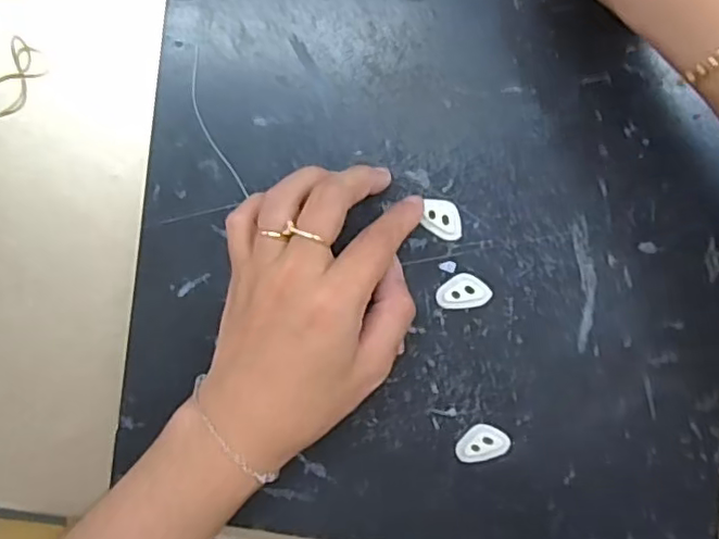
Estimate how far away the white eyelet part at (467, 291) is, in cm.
31.9
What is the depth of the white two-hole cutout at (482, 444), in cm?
31.7
